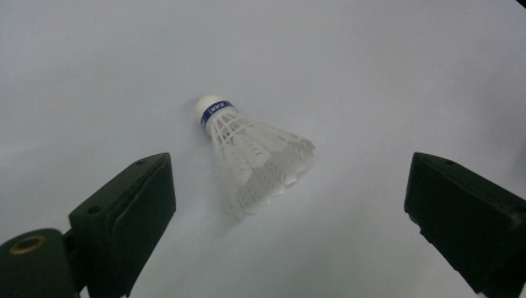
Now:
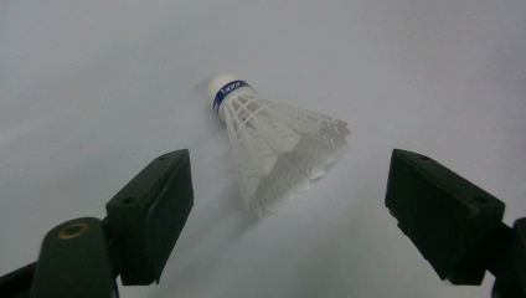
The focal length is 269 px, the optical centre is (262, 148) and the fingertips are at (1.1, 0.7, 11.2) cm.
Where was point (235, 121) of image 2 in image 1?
[219, 137]
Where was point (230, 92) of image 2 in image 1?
[215, 112]
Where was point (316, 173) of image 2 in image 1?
[289, 179]
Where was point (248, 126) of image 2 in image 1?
[229, 142]
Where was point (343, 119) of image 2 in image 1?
[308, 138]
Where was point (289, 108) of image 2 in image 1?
[264, 128]
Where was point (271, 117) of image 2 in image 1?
[248, 136]
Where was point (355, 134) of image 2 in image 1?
[319, 149]
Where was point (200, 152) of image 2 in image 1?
[188, 161]
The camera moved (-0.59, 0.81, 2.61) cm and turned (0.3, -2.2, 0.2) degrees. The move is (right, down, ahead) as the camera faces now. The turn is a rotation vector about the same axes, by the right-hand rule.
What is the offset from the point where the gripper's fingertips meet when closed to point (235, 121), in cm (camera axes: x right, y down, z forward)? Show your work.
In image 1: (219, 137)
Lens distortion: small
With the camera's turn undone = (219, 137) rotated by (-0.3, 2.2, -0.2) degrees = (230, 139)
Disparity in y = 139 - 121 = 18 px
Pixels from centre = 139 - 148 = -9 px
Depth = (focal length · move down - pixels from centre · move ahead) / disparity = (269 · 0.81 - (-9) · 2.61) / 18 = (217.89 - (-23.49)) / 18 = 241.38 / 18 = 13.4 cm
Right of the camera = (x - centre x) · depth / focal length = (235 - 262) · 13.4 / 269 = -1.3 cm
Down from the camera = (y - centre y) · depth / focal length = (121 - 148) · 13.4 / 269 = -1.3 cm
Offset = (right, down, depth) - fingertips = (-1.3, -1.3, 13.4) - (1.1, 0.7, 11.2) = (-2.4, -2.0, 2.2) cm
Is that point where the fingertips would close? no
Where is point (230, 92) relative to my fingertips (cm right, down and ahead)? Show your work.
In image 1: (215, 112)
Lens distortion: small
With the camera's turn undone = (215, 112) rotated by (-0.3, 2.2, -0.2) degrees = (225, 114)
Disparity in y = 114 - 92 = 22 px
Pixels from centre = 114 - 148 = -34 px
Depth = (focal length · move down - pixels from centre · move ahead) / disparity = (269 · 0.81 - (-34) · 2.61) / 22 = (217.89 - (-88.74)) / 22 = 306.63 / 22 = 13.9 cm
Right of the camera = (x - centre x) · depth / focal length = (230 - 262) · 13.9 / 269 = -1.7 cm
Down from the camera = (y - centre y) · depth / focal length = (92 - 148) · 13.9 / 269 = -2.9 cm
Offset = (right, down, depth) - fingertips = (-1.7, -2.9, 13.9) - (1.1, 0.7, 11.2) = (-2.8, -3.6, 2.7) cm
Is that point where the fingertips would close? no
